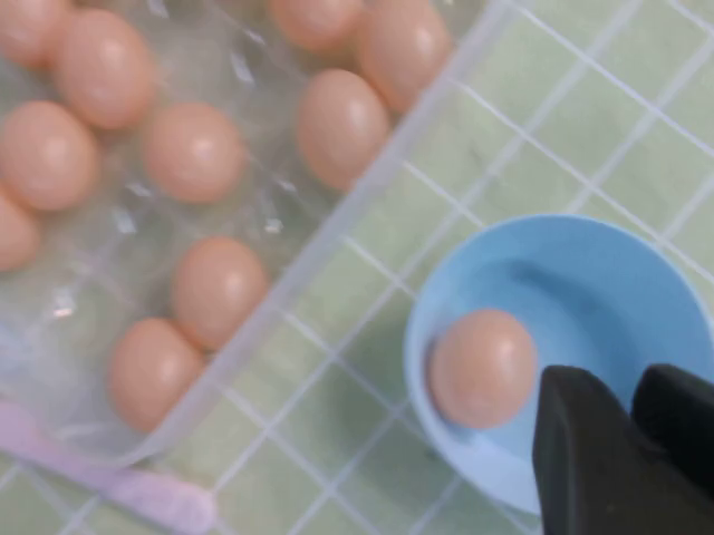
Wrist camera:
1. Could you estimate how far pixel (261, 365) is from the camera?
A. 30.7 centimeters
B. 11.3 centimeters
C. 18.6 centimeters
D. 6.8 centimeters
A. 30.7 centimeters
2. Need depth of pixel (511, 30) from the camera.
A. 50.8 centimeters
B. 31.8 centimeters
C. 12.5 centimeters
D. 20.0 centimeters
B. 31.8 centimeters
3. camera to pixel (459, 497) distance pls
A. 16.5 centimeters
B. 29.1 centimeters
B. 29.1 centimeters
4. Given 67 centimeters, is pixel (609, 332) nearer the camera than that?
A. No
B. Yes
B. Yes
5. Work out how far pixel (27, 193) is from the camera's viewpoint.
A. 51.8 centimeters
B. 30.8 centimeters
B. 30.8 centimeters
